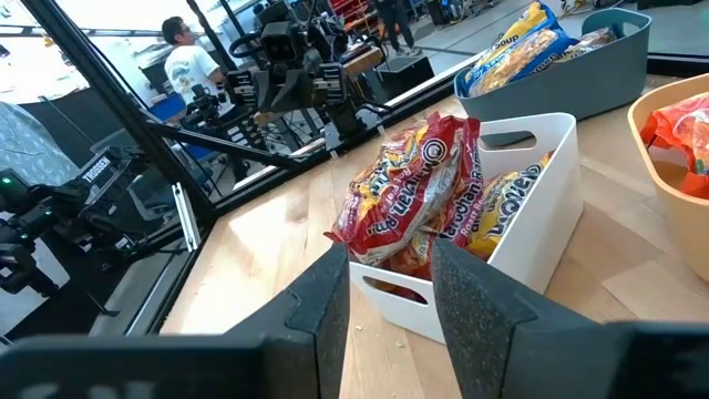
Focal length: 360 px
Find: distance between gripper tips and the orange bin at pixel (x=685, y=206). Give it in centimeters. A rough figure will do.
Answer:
approx. 17 cm
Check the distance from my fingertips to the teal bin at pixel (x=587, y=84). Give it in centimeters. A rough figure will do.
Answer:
approx. 41 cm
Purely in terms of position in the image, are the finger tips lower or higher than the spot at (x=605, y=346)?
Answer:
higher
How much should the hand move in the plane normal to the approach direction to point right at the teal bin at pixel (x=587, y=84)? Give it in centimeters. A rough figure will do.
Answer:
right 25 cm and up 4 cm
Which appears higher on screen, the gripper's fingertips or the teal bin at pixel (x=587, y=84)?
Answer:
the teal bin at pixel (x=587, y=84)
